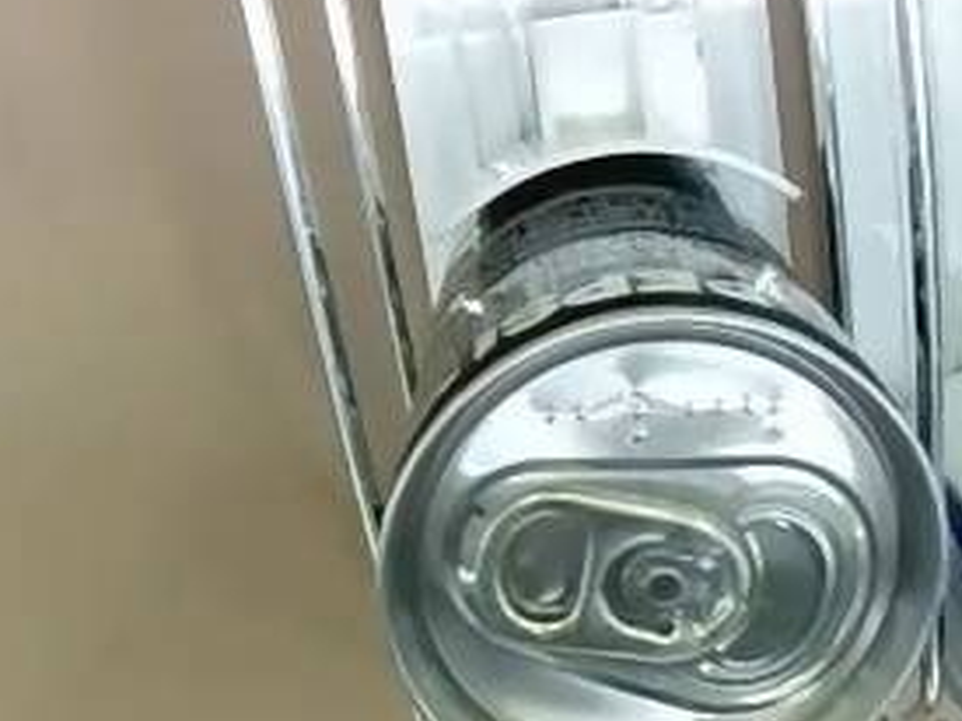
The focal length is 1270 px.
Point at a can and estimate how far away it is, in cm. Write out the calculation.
Location: (659, 554)
Edge pixels: (411, 694), (842, 333)
Apparent size = √((842 − 411)² + (694 − 333)²) = 562 px
Real size ≈ 5.1 cm
Distance = focal length × real size ÷ apparent size = 1270 × 5.1 ÷ 562 = 11.5 cm
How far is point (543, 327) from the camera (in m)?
0.11
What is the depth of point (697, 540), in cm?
11.0
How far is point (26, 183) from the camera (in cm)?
22.3
